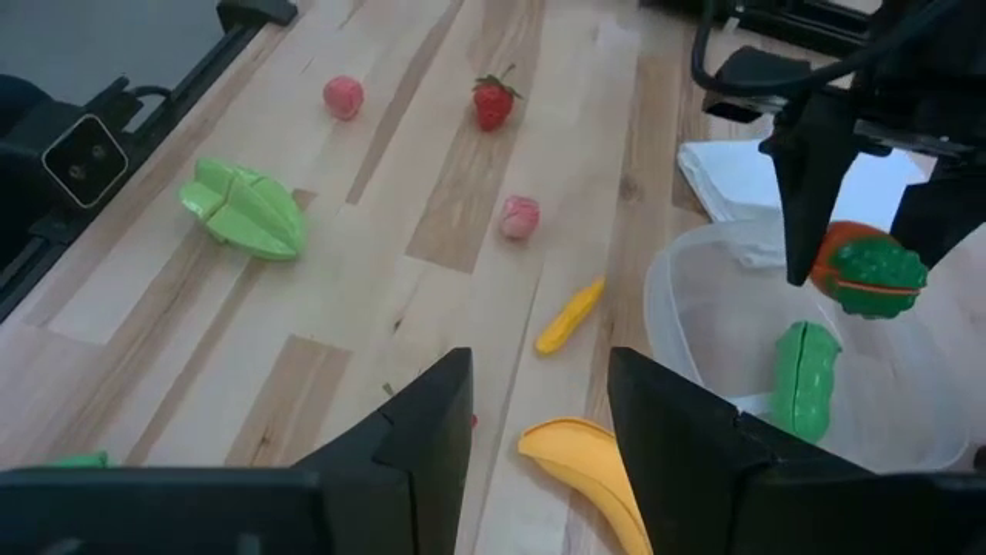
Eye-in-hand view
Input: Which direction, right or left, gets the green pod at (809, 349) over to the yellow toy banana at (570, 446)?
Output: left
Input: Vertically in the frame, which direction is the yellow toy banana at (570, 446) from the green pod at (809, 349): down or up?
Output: down
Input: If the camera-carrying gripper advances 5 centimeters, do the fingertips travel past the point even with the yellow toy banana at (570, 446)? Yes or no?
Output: no
